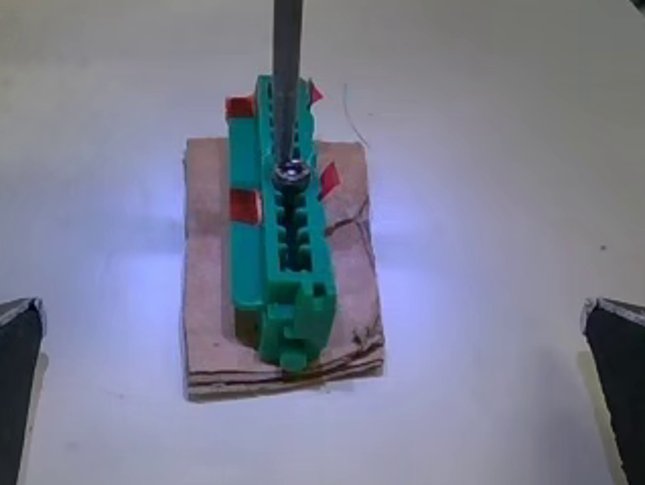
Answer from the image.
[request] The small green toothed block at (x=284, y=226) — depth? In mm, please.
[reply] 100 mm
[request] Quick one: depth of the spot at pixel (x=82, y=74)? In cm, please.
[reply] 14.2 cm
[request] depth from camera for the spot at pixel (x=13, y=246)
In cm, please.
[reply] 11.2 cm
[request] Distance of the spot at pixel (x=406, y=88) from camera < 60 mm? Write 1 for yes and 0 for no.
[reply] 0
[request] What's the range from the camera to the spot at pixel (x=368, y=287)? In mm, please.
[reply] 109 mm
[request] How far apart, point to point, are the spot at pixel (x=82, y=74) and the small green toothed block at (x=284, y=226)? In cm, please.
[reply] 6.3 cm
